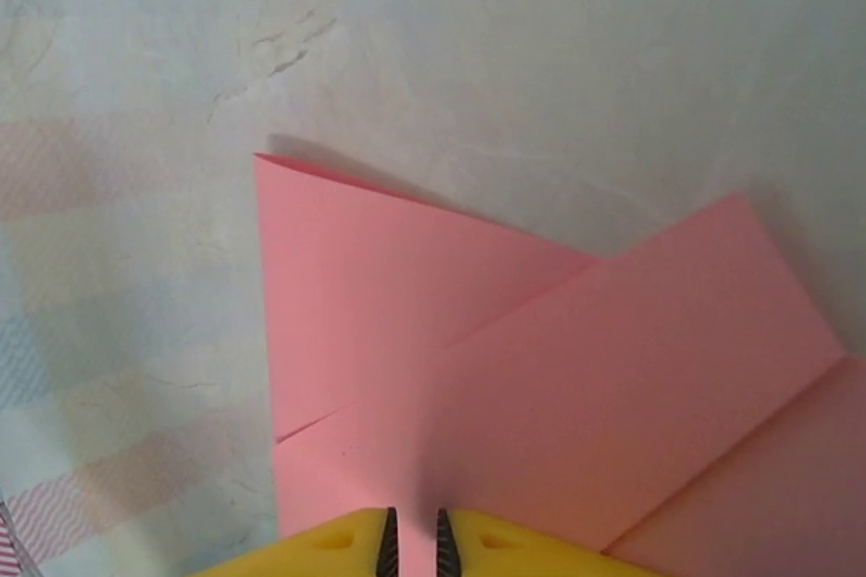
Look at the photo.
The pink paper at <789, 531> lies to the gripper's right.
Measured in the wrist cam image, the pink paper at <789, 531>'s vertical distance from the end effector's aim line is 29 millimeters up.
